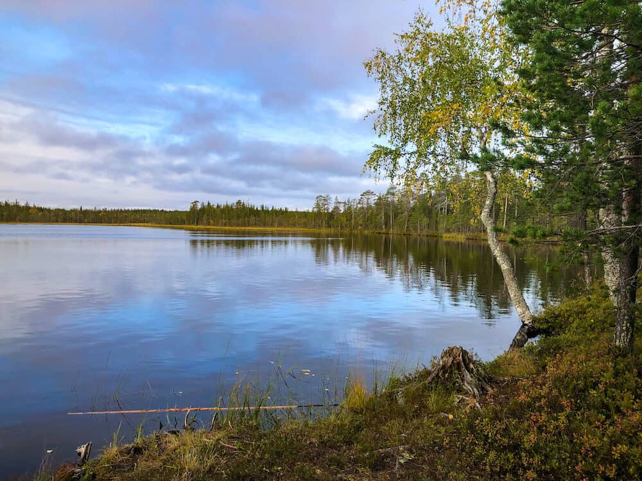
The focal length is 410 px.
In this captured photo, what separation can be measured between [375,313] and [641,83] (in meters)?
16.2

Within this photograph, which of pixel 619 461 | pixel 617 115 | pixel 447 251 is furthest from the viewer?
pixel 447 251

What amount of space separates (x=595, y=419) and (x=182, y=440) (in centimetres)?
677

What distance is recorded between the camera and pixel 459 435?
7059 millimetres

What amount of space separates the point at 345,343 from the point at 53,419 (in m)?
9.54

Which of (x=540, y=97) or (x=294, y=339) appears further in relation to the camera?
(x=294, y=339)

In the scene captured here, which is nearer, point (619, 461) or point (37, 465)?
point (619, 461)

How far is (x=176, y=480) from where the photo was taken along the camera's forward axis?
6031 mm

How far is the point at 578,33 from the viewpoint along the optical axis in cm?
726

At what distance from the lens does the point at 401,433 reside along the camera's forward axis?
750cm

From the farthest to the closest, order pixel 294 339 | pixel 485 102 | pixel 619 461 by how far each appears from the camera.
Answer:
pixel 294 339 > pixel 485 102 > pixel 619 461

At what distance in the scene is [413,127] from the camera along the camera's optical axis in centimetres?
1678

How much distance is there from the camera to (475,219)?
1955 cm

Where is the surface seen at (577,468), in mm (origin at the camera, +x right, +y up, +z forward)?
(3461, -3080, 5551)

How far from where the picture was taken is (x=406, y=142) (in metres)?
16.8

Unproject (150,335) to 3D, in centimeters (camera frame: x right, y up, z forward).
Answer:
(-681, -381, 1644)

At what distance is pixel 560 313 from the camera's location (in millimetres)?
14047

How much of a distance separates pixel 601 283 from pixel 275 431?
1326 centimetres

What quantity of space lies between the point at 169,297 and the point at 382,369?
1586 cm

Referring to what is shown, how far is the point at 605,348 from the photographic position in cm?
920

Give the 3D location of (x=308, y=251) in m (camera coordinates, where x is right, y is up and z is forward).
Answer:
(-1.88, -1.69, 61.88)

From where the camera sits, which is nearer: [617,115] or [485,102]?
[617,115]

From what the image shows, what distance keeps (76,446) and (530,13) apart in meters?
12.1
